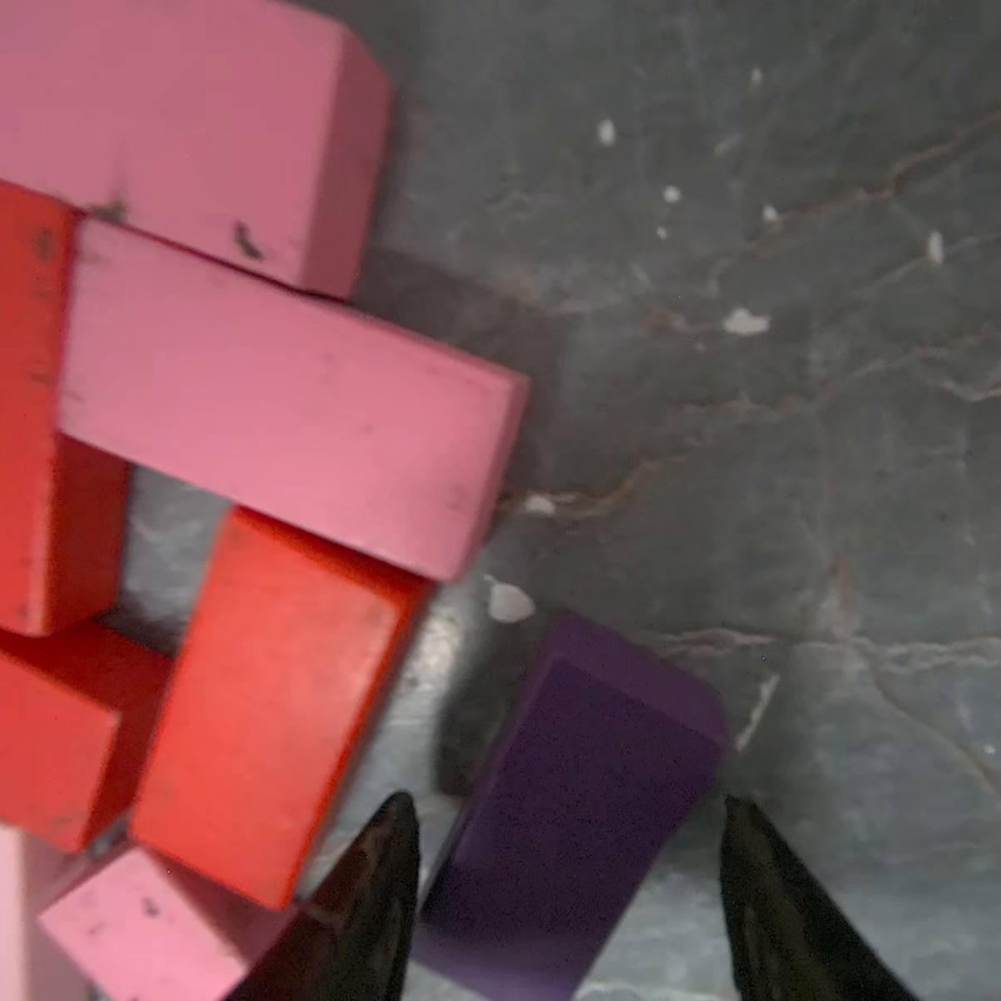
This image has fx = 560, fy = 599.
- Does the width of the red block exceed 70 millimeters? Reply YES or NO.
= NO
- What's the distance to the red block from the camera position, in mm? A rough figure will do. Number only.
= 86
